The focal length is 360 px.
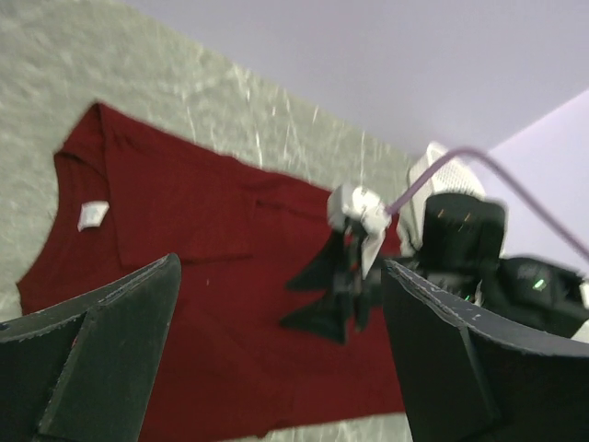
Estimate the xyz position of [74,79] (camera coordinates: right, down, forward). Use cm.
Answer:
(-29.8, -19.5, 48.5)

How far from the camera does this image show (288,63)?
73.7cm

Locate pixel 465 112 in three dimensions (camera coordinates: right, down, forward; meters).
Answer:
(0.424, -0.272, 0.881)

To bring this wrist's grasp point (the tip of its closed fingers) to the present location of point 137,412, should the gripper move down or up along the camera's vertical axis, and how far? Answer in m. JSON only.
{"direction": "down", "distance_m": 0.041}

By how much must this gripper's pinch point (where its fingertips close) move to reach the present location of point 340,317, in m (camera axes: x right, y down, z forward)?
(0.055, 0.079, 0.223)

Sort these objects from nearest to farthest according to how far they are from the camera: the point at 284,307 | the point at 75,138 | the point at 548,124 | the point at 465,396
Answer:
the point at 465,396, the point at 75,138, the point at 284,307, the point at 548,124

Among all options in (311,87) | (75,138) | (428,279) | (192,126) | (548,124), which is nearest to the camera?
(428,279)

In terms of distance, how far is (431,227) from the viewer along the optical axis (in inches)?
13.13

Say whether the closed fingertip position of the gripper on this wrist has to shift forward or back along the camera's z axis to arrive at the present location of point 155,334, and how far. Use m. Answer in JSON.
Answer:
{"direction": "back", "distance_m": 0.026}

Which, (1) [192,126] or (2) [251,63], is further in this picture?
(2) [251,63]

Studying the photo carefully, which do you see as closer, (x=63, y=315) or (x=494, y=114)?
(x=63, y=315)

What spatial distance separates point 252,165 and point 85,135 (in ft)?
0.838

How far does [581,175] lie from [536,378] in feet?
3.219

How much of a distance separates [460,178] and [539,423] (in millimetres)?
1048

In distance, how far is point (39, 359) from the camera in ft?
0.223

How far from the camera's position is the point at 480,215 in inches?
12.17

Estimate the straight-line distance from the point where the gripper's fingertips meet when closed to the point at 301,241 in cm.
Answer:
44.5

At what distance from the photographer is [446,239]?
0.326 metres

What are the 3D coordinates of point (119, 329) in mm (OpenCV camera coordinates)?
(-48, 29, 98)

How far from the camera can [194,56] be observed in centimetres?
65.8

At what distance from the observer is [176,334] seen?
0.407 meters

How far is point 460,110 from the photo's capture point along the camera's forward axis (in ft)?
2.868

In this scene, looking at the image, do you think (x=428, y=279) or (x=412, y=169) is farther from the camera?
(x=412, y=169)

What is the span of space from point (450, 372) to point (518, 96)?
96.9cm

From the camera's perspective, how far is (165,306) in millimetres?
132

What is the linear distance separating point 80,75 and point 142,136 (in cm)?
12.2

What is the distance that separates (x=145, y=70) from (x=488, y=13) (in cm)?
62.9
